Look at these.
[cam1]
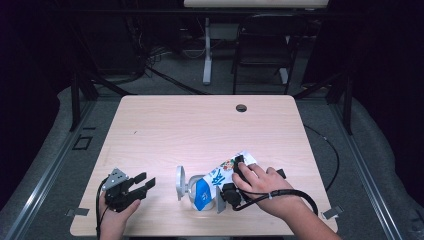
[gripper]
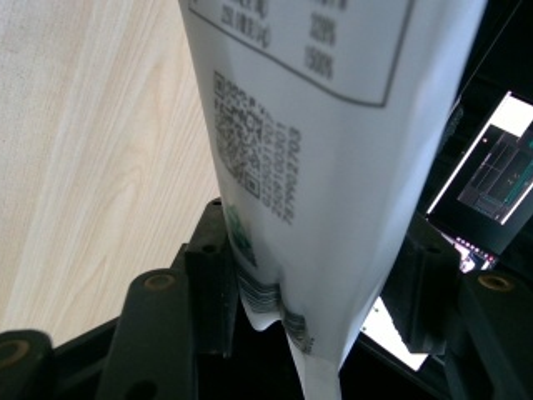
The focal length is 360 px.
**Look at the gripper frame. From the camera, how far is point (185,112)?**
10.8 inches.

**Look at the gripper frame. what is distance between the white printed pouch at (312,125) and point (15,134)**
Straight line: 7.1 inches.

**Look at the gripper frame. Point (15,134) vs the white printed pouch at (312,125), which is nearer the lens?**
It looks like the white printed pouch at (312,125) is nearer.

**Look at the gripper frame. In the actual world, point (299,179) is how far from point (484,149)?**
Around 55.4 inches.

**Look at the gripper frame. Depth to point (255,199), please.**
2.7 inches from the camera.

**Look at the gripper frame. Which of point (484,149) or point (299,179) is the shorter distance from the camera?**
It looks like point (299,179) is nearer.

